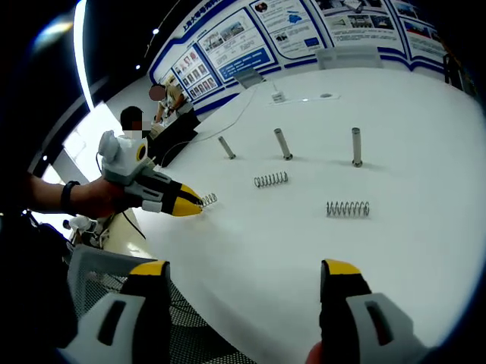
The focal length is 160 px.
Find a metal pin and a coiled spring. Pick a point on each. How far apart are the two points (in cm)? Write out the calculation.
Metal pin: at (287, 155), depth ≈ 26.3 cm
Coiled spring: at (276, 178), depth ≈ 24.9 cm
Difference in the image plane ≈ 4.6 cm
Depth difference = 26.3 - 24.9 = 1.4 cm
Total distance = sqrt(difference in the image plane^2 + depth difference^2) = sqrt(4.6^2 + 1.4^2) = 4.8 cm
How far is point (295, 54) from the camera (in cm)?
147.7
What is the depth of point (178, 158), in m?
0.576
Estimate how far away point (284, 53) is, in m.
1.528
